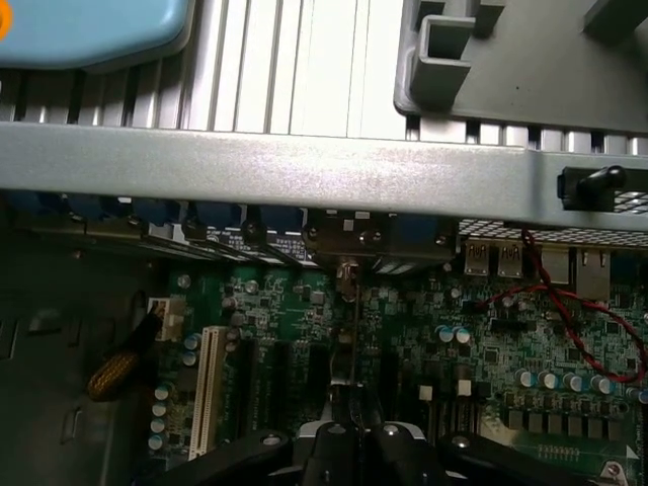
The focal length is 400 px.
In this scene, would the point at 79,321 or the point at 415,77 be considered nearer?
the point at 79,321

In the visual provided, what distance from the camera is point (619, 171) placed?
0.076 metres

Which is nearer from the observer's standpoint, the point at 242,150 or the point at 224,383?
the point at 242,150

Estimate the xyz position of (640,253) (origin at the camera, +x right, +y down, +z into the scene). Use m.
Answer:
(0.166, 0.003, 0.206)

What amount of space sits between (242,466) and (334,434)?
27 mm

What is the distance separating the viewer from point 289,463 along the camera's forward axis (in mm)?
100

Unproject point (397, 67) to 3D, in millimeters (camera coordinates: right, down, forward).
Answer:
(50, -123, 269)

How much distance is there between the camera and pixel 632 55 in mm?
257

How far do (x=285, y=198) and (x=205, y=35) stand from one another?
250 mm

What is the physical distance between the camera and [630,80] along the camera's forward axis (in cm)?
25.6

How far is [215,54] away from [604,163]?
0.265 meters

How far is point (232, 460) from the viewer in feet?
0.298

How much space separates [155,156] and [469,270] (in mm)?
177

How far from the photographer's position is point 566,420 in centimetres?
21.7

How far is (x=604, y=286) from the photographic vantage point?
0.653 feet

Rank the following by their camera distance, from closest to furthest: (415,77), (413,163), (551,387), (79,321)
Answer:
1. (413,163)
2. (79,321)
3. (551,387)
4. (415,77)

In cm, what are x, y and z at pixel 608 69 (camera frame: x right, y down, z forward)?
(18.6, -11.7, 25.7)

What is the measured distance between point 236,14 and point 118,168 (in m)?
0.242

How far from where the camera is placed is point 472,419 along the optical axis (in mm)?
219

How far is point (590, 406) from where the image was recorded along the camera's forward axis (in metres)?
0.219

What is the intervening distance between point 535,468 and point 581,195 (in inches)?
2.42

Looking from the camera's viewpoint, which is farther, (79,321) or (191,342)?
(191,342)

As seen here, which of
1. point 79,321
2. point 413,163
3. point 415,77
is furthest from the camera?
point 415,77
